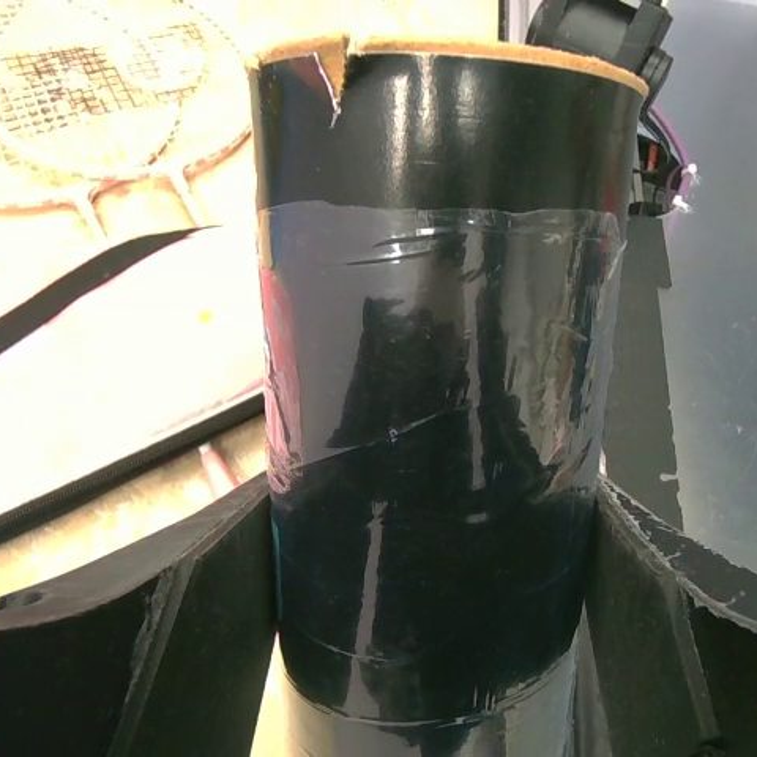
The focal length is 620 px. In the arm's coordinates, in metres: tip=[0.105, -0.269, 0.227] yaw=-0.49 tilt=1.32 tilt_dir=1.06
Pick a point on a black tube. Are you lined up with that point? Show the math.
Black tube: pixel (445, 182)
Going straight down, the gripper lands at: (436, 485)
Offset right in the picture ≈ -0.003 m
Offset up in the picture ≈ 0.013 m
Picture right, in the arm's axes = (cos(yaw), sin(yaw)) = (cos(-0.49), sin(-0.49)) = (0.882, -0.471)
Picture up, in the arm's axes = (-sin(yaw), cos(yaw)) = (0.471, 0.882)
Move = offset right × picture right + offset up × picture up = -0.003 × (0.882, -0.471) + 0.013 × (0.471, 0.882) = (0.003, 0.013) m
Target = tip + move = (0.105, -0.269) + (0.003, 0.013) = (0.108, -0.256) m
Length of the move = √(0.003² + 0.013²) = 0.013 m
Lined up (within 0.02 m)? 0.013 < 0.02, so yes
